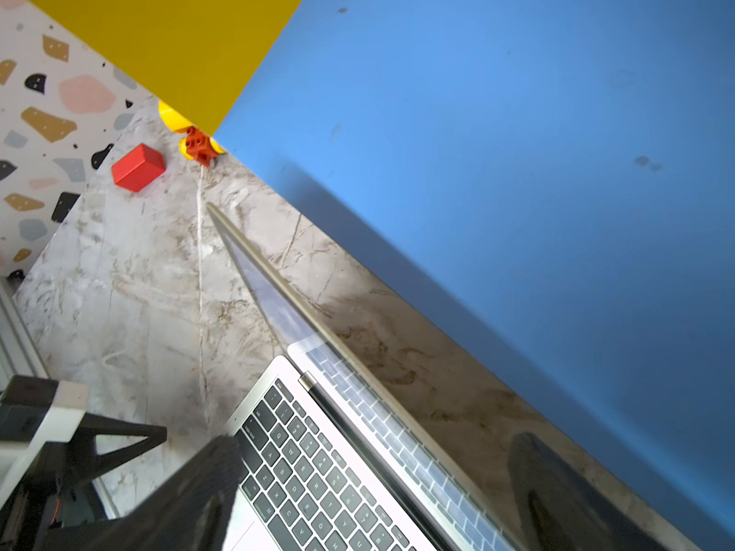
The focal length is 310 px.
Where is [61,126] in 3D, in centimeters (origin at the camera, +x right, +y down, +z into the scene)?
(-45.0, -20.5, 46.7)

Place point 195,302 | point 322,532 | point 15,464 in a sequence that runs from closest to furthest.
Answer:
point 15,464
point 322,532
point 195,302

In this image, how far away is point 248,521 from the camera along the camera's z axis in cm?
31.0

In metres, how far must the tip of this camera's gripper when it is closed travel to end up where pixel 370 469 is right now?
0.213

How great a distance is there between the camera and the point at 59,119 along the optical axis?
1.514ft

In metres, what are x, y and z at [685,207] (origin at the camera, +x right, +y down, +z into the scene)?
(0.128, -0.026, 0.120)

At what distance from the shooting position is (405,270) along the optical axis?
155 mm

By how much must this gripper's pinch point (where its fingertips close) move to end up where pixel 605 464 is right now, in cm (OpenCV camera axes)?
(9.0, 1.9, 2.4)

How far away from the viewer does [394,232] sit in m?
0.159

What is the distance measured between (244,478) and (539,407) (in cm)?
30.7

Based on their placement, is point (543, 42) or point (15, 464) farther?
point (15, 464)

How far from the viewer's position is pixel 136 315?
0.407 m

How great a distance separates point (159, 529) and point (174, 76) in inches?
7.82

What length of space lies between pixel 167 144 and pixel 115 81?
15.5 centimetres

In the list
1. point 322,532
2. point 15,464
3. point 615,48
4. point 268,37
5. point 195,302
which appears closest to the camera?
point 615,48

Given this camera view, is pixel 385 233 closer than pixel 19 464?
Yes

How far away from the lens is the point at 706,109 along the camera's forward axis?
4.80 inches

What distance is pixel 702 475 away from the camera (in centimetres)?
10.9

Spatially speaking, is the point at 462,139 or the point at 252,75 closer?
the point at 462,139

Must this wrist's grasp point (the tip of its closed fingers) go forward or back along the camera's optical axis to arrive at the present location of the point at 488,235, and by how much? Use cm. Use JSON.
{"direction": "forward", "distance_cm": 4.8}

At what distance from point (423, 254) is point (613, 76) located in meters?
0.112

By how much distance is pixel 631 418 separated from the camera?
0.118 meters

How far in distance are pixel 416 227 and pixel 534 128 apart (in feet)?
0.228

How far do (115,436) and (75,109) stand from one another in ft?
1.442

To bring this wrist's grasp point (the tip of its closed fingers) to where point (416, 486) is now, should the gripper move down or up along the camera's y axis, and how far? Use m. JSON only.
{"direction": "down", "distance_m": 0.118}

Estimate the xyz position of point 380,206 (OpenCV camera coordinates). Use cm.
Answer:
(0.7, -3.4, 16.3)

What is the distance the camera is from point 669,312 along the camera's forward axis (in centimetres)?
11.8
